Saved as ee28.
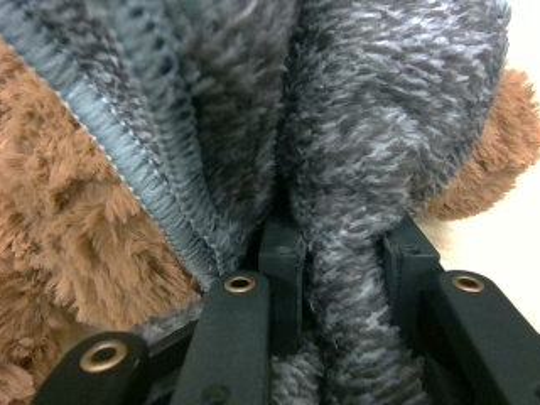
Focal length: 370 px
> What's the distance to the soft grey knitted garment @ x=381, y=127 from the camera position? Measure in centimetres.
7.5 cm
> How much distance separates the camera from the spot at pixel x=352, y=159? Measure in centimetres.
7.6 cm
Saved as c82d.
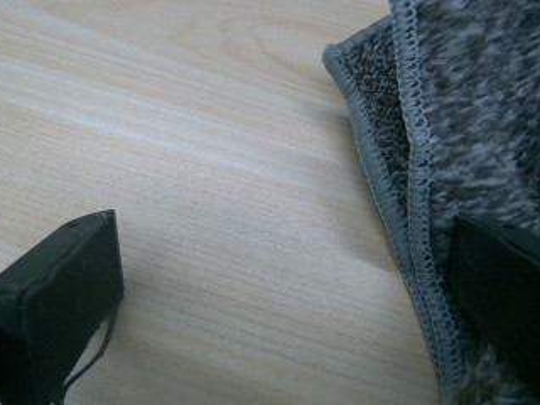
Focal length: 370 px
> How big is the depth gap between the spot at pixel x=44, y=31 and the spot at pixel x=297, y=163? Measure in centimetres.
2.0 cm
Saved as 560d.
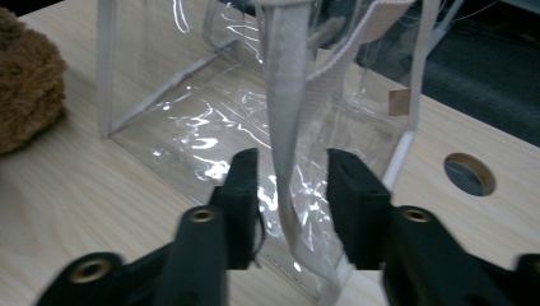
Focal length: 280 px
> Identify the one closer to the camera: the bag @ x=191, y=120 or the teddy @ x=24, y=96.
The teddy
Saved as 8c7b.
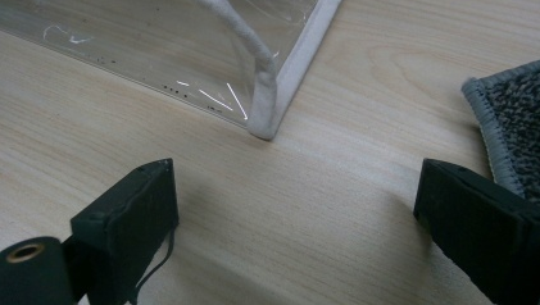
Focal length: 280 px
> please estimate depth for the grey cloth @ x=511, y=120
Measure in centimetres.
11.1 cm
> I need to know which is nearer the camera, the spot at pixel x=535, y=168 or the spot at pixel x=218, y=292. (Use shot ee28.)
The spot at pixel x=218, y=292
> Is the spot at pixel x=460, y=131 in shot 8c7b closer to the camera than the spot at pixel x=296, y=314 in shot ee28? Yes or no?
No
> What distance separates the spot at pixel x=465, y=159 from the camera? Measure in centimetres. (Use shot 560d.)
28.4 cm
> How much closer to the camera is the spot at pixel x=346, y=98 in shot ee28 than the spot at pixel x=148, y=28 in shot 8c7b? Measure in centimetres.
7.8 cm
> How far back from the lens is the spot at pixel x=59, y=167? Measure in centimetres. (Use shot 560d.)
24.0 cm
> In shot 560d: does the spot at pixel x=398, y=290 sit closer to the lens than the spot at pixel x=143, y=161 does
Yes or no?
Yes
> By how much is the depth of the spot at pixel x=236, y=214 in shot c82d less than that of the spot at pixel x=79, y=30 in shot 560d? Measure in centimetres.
24.6 cm
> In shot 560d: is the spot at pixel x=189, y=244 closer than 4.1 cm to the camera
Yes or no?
No
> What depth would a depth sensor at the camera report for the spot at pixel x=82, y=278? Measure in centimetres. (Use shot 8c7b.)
5.4 cm
